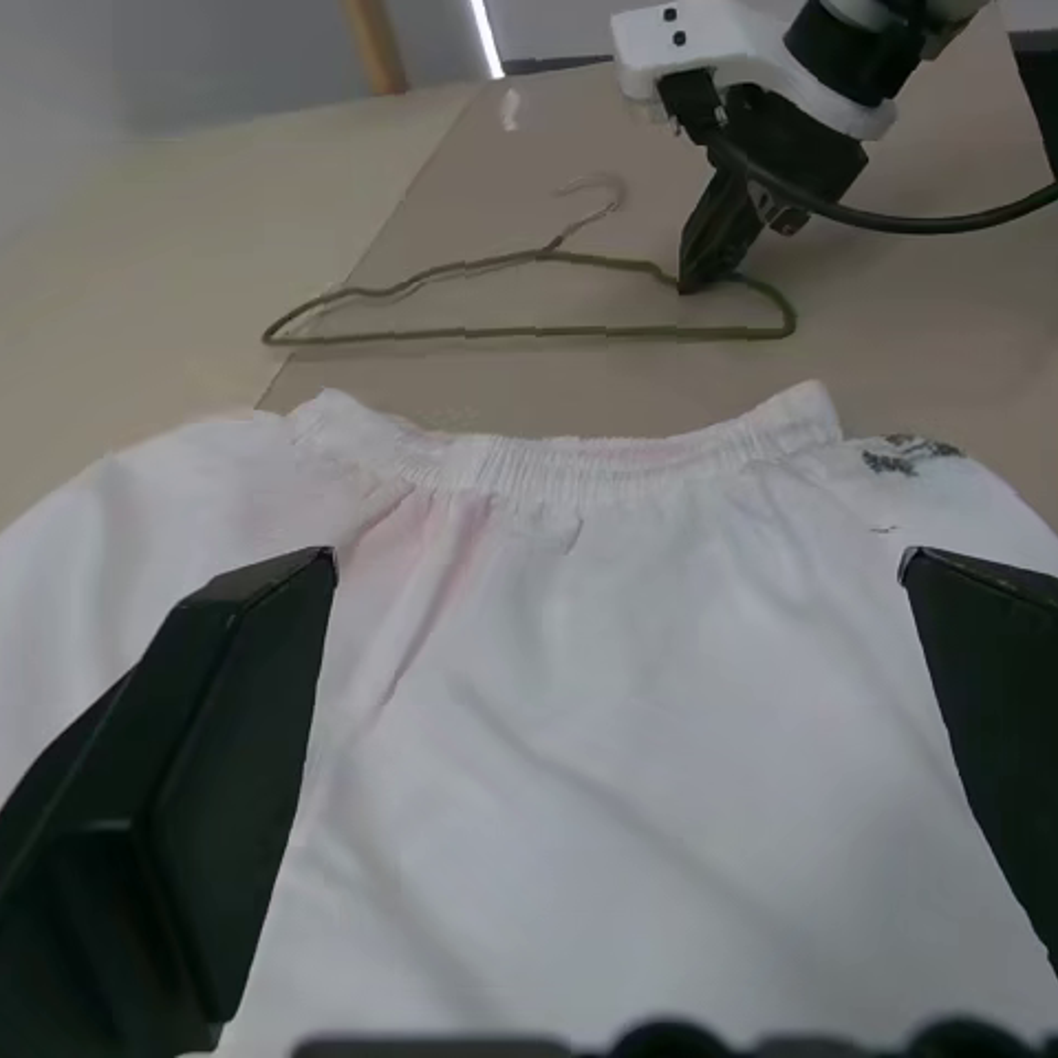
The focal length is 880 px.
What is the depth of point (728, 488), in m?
0.304
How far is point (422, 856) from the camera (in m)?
0.237
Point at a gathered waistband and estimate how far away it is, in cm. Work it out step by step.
Position in the image: (583, 472)
Edge pixels: (323, 450), (834, 441)
Apparent size = √((834 − 323)² + (450 − 441)²) = 511 px
Real size ≈ 19.5 cm
Distance from the camera = focal length × real size ÷ apparent size = 880 × 19.5 ÷ 511 = 33.6 cm
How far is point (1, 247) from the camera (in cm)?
69.1
